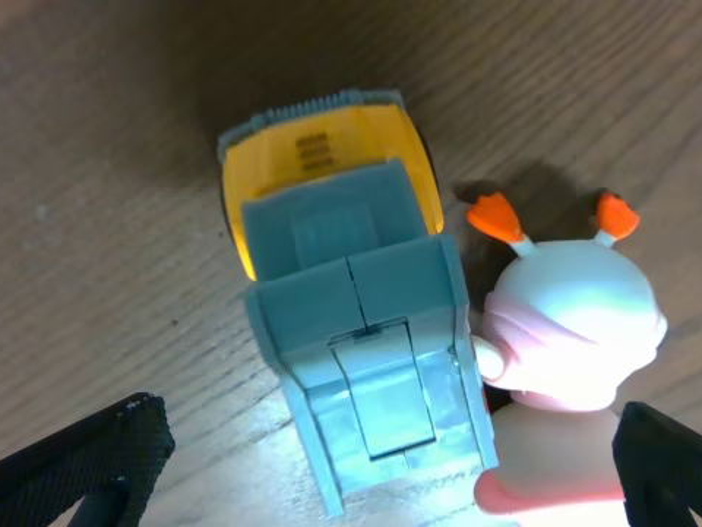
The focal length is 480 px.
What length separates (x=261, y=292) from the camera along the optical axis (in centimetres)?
9.8

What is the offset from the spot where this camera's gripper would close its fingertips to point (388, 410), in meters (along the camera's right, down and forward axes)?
(0.002, -0.001, 0.013)

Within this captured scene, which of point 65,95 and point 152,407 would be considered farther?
point 65,95

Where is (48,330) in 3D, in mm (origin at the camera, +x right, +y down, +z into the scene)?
(-107, 24, 175)

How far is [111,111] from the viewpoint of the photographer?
0.525 feet

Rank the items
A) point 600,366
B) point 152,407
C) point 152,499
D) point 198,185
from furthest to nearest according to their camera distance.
point 152,499, point 198,185, point 600,366, point 152,407

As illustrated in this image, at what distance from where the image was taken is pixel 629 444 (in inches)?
3.40

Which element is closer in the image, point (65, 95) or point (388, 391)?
point (388, 391)

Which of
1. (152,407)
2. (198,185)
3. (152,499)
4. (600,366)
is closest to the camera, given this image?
(152,407)

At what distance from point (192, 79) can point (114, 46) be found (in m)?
0.03

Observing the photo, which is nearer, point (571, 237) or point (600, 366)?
point (600, 366)

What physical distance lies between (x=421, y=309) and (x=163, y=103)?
11.6cm

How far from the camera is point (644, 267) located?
0.578 feet

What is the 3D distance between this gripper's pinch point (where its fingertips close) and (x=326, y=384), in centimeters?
1.8

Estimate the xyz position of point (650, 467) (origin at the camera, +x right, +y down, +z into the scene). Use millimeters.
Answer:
(53, 36, 79)

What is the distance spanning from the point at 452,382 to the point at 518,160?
9.5 cm

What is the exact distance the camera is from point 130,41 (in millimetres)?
156

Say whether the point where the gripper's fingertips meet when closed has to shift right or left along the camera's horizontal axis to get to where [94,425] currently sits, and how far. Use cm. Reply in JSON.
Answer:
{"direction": "left", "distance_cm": 4.8}

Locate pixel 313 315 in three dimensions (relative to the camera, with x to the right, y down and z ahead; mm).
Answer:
(-7, 11, 98)

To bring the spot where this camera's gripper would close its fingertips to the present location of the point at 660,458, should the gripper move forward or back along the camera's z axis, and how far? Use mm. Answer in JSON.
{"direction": "back", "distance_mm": 18}

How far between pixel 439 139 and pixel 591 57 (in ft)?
0.20

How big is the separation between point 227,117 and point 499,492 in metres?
0.15

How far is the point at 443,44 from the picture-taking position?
157mm

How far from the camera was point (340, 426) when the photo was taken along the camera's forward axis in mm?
109

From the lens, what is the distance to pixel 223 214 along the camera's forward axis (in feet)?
0.55

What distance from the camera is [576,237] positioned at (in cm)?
17.3

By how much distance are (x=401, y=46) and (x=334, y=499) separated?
13.8 cm
